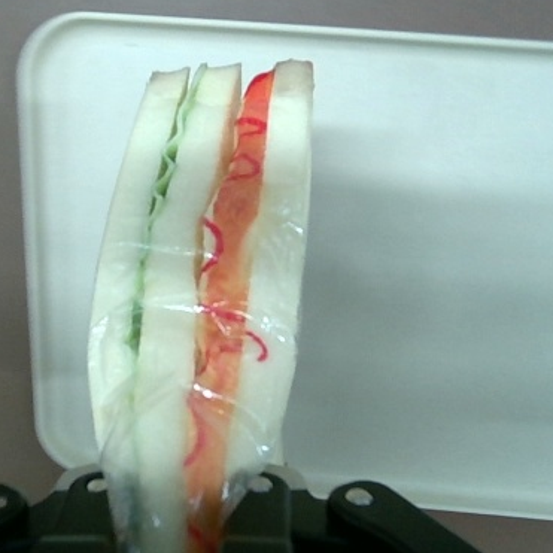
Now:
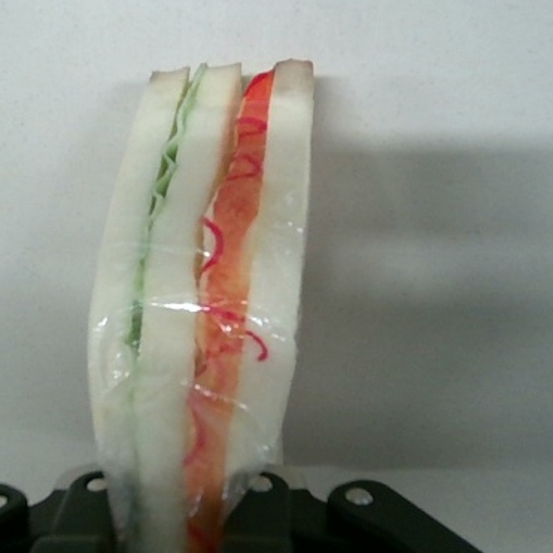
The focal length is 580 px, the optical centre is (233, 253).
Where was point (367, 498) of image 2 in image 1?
on the gripper
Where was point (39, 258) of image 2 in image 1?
hidden
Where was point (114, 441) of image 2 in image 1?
moved
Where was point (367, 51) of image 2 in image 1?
[476, 135]
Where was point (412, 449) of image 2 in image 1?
[471, 401]
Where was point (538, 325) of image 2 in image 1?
out of view
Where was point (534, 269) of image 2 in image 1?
out of view
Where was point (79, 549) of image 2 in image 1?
on the gripper
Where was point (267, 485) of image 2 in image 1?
on the gripper
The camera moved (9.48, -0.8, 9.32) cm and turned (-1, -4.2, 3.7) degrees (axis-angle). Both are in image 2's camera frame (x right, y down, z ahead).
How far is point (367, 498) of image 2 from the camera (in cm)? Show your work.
In image 1: it moves with the camera, so can't triangulate
Estimated depth ≈ 10.9 cm
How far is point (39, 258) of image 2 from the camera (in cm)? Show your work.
In image 1: hidden, so can't triangulate
Estimated depth ≈ 22.0 cm
